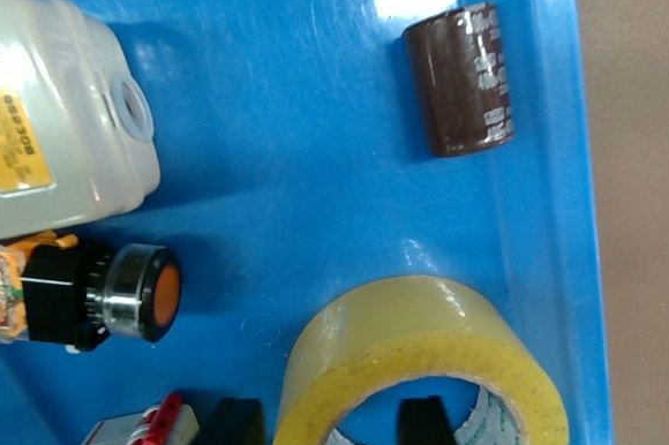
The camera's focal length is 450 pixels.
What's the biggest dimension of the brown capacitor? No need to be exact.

Looks like 42 mm.

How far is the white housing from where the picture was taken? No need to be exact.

The camera is 111 mm from the white housing.

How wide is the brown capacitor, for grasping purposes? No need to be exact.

Approximately 28 mm.

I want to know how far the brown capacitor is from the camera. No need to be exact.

It's roughly 137 mm from the lens.

